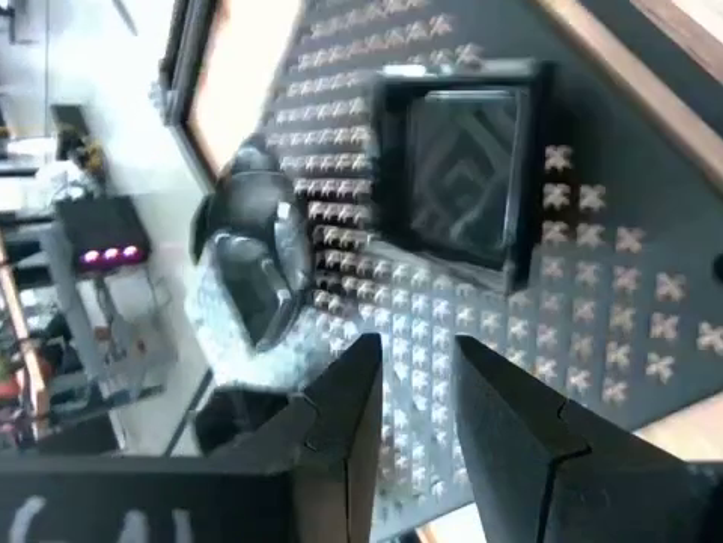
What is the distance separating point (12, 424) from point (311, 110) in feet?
14.438

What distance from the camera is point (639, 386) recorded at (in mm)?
138

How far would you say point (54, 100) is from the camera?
15.761 feet

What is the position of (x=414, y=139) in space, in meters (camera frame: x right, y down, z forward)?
(0.018, -0.045, 0.166)

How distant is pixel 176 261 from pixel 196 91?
113.88 inches

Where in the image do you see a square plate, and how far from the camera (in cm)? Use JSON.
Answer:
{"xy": [464, 171], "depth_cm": 15.4}

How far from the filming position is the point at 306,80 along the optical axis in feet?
0.761

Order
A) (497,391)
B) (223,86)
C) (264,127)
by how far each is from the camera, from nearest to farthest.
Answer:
(497,391)
(264,127)
(223,86)

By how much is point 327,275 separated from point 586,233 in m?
0.135

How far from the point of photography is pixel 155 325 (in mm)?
3886

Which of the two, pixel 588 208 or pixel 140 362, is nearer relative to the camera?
pixel 588 208

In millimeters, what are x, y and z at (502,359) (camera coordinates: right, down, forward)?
(26, 16, 90)

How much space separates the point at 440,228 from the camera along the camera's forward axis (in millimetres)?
165

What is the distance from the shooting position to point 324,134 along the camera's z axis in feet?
0.755

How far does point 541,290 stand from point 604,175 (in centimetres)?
4.1

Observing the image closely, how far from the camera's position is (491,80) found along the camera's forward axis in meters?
0.144

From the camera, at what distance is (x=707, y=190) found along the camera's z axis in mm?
117

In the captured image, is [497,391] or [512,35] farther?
[512,35]
